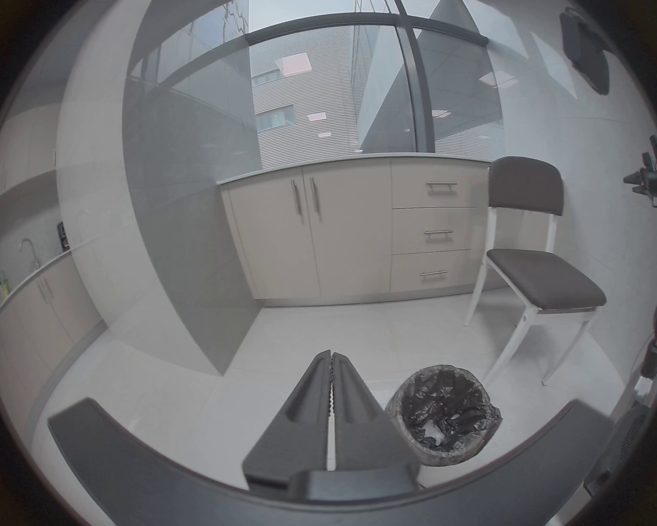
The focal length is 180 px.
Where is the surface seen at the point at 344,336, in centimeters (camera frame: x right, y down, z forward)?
(8.1, 36.2, 83.6)

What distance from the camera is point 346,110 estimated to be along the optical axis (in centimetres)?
94.9

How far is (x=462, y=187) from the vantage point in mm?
653

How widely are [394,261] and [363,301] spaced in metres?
0.322

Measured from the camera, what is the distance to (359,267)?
0.877 m

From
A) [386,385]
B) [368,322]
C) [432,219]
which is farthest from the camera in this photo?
[368,322]

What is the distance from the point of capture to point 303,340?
0.836 metres

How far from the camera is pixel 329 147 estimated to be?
1073 millimetres

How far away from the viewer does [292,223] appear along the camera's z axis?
0.802m

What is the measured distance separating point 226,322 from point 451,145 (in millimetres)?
1777

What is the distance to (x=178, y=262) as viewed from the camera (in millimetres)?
508

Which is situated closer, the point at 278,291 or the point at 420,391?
the point at 420,391

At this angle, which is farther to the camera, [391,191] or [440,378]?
[391,191]

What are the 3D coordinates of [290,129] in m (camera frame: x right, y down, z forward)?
(-0.260, -0.934, 1.036)

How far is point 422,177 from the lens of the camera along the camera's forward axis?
662 mm

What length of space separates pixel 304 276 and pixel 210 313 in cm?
48.1

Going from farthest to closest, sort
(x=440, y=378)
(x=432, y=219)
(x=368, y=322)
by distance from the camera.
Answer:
(x=368, y=322)
(x=432, y=219)
(x=440, y=378)

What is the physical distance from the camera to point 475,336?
2.191 ft

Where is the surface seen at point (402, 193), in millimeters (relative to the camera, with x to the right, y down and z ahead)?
(326, -302, 704)

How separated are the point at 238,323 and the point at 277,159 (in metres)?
1.102

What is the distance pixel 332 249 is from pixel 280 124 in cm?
99.1

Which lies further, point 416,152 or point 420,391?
point 416,152

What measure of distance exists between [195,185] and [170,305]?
1.546 ft
